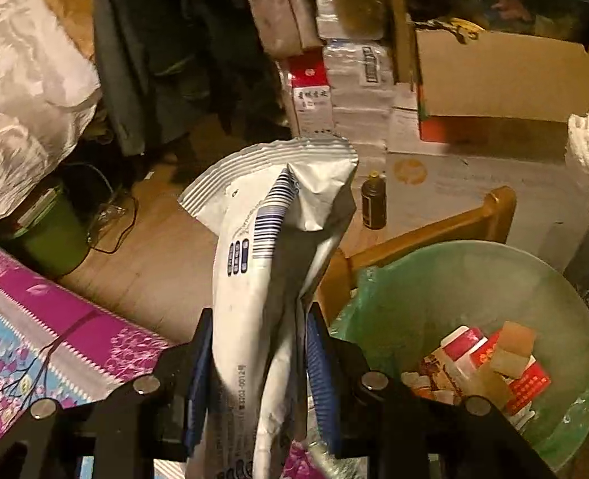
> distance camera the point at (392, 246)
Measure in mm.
339 mm
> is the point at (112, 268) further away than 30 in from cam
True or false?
true
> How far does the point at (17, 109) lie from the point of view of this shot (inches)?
35.3 in
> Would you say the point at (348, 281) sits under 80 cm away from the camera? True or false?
true
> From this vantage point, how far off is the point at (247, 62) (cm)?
102.6 cm
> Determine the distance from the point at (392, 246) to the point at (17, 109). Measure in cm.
132.3 cm
